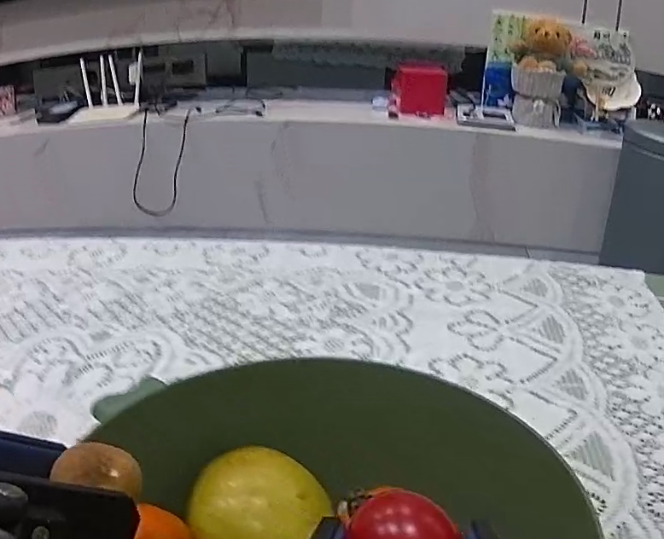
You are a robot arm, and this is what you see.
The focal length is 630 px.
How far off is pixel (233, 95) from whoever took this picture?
1818mm or so.
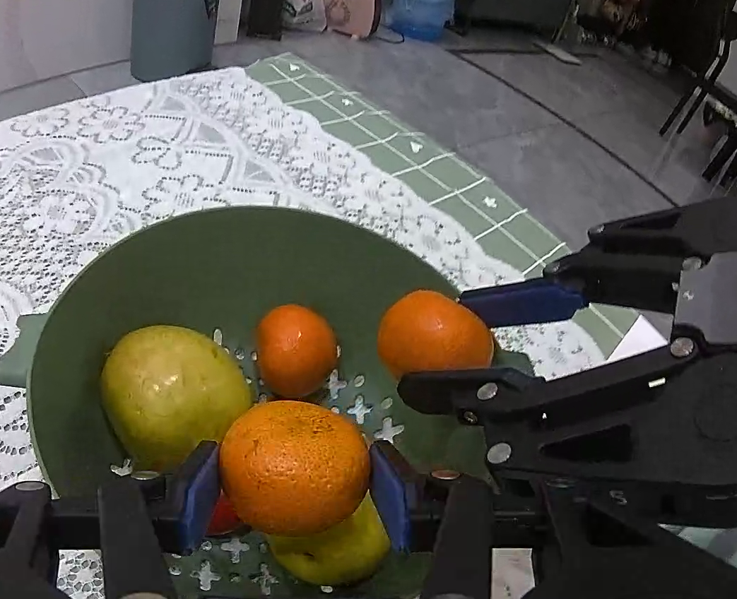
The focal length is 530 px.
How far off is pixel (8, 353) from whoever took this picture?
163mm or so.
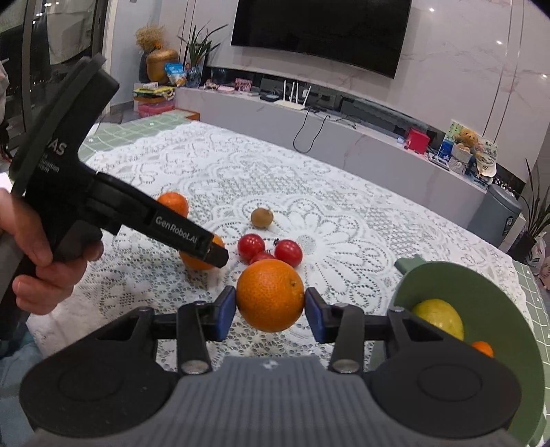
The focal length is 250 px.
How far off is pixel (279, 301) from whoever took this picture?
133mm or so.
